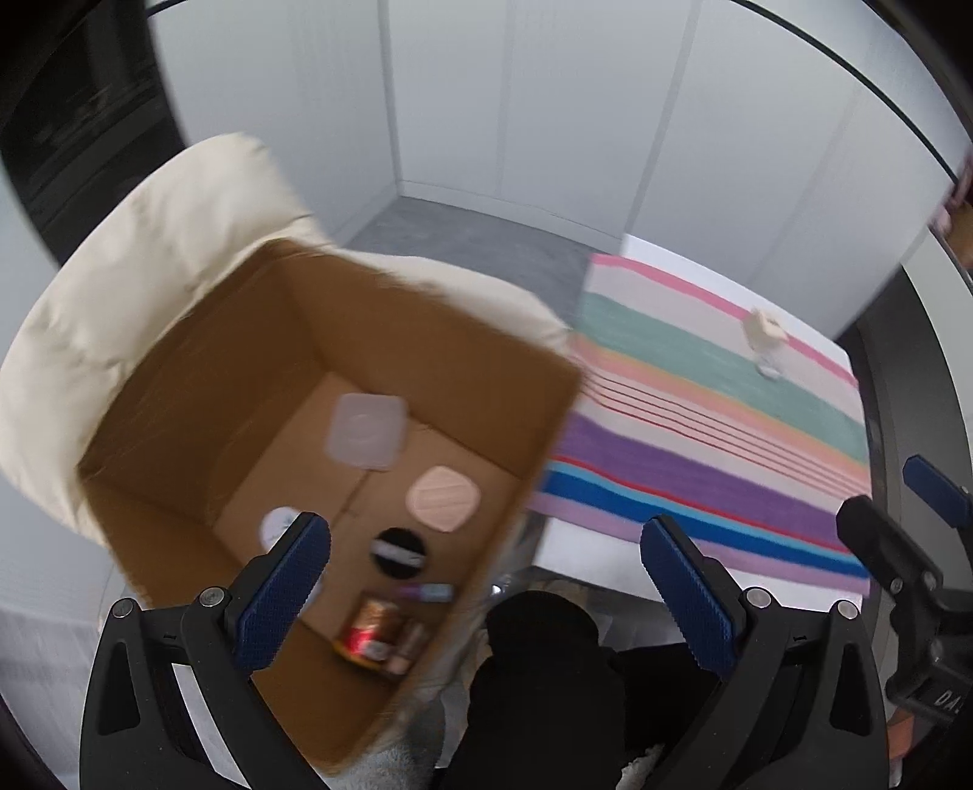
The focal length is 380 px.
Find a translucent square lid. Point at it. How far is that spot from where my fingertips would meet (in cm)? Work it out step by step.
Where the fingertips would meet: pixel (483, 508), depth ≈ 13.1 cm
Translucent square lid: pixel (365, 430), depth ≈ 38.3 cm
Ahead = object depth − fingertip depth = 38.3 − 13.1 = 25.2 cm
Right of the fingertips ≈ -12.5 cm
Down from the fingertips ≈ -1.4 cm
Total distance = √(ahead² + right² + down²) = √(25.2² + (-12.5)² + (-1.4)²) = 28.2 cm
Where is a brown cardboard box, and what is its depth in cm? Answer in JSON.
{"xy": [262, 341], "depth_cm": 32.6}
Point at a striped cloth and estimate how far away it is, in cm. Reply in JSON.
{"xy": [718, 426], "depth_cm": 40.1}
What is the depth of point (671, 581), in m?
0.086
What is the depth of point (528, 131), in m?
0.915
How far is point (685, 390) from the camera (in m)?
0.421
